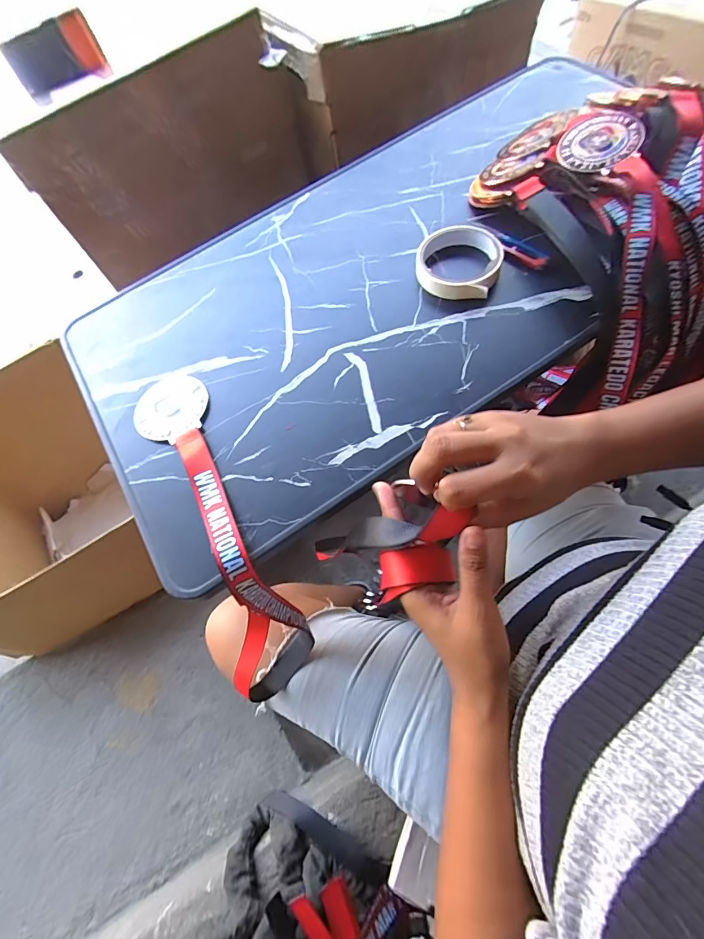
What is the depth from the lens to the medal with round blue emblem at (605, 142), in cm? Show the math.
Edges: (563, 168), (636, 117)
Physical size parallel to the image plane ~ 9.1 cm
Apparent size = sqrt((636 - 563)**2 + (168 - 117)**2) = 89 px
Focal length ~ 410 px
Distance = focal length * physical size / apparent size = 410 * 9.1 / 89 = 41.9 cm
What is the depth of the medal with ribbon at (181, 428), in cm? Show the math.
Edges: (162, 378), (283, 690)
Physical size parallel to the image plane ~ 33.1 cm
Apparent size = sqrt((283 - 162)**2 + (690 - 378)**2) = 335 px
Distance = focal length * physical size / apparent size = 410 * 33.1 / 335 = 40.5 cm
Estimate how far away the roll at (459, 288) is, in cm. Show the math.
Edges: (415, 258), (504, 258)
Physical size parallel to the image plane ~ 9.6 cm
Apparent size = 504 - 415 = 89 px
Distance = focal length * physical size / apparent size = 410 * 9.6 / 89 = 44.2 cm
